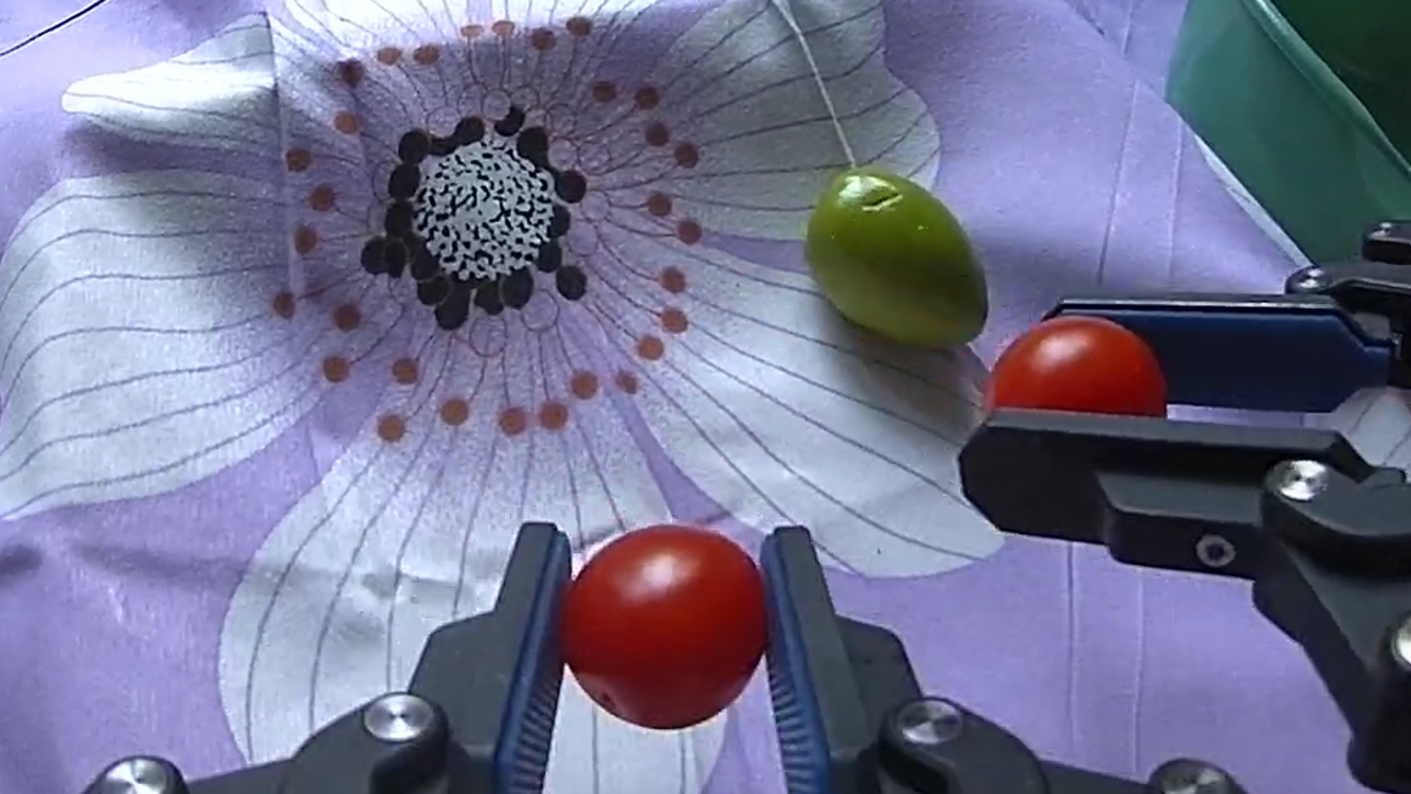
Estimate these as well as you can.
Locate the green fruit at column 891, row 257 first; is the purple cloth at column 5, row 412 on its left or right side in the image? left
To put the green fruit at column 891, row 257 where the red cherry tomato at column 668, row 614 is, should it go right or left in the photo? left
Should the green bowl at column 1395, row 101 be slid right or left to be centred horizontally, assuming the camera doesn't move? left
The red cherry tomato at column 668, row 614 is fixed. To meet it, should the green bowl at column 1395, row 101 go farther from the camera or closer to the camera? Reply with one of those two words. closer
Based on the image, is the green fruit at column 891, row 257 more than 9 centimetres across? no
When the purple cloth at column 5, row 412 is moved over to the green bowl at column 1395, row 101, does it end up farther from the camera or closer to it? farther
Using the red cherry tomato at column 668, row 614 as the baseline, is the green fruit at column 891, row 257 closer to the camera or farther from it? farther
